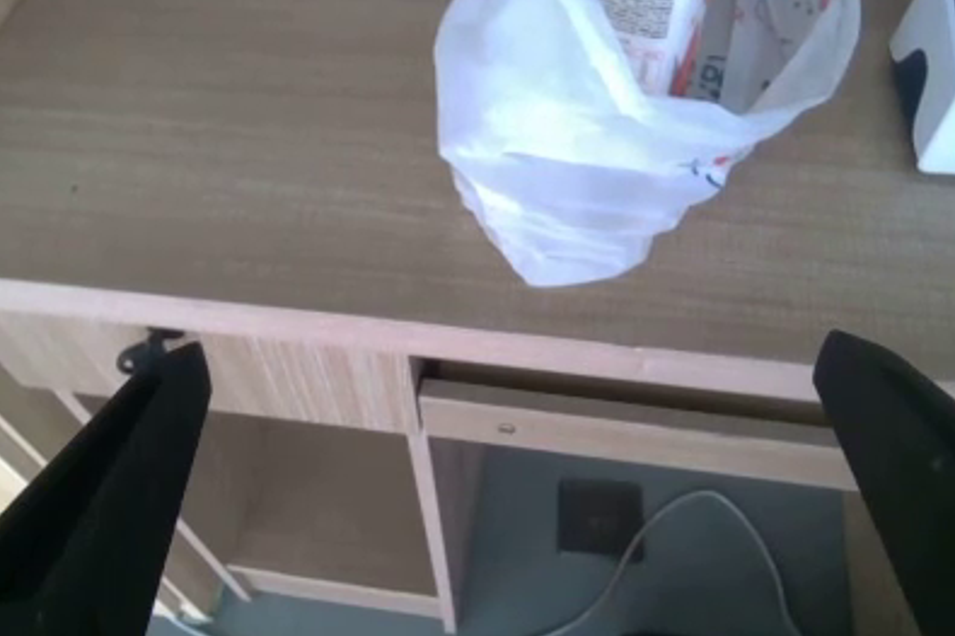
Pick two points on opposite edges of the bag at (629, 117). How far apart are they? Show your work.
Physical size ~ 16.1 cm
Edge pixels: (438, 117), (794, 117)
Size in the image = 794 - 438 = 356 px
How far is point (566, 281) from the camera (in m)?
0.374
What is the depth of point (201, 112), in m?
0.493
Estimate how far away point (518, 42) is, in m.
0.323
